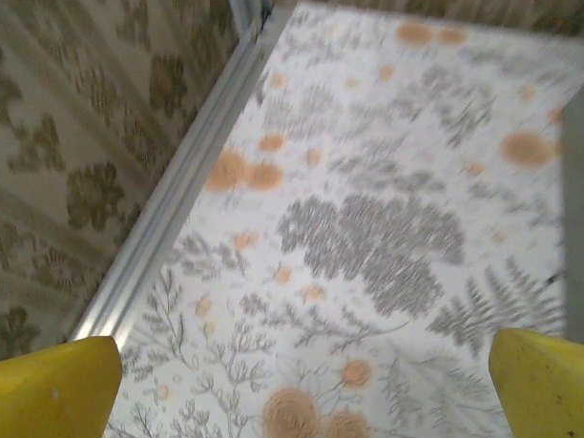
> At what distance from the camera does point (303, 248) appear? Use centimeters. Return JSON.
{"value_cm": 31.6}
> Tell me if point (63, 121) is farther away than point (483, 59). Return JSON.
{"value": false}
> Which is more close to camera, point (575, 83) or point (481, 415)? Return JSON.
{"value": "point (481, 415)"}
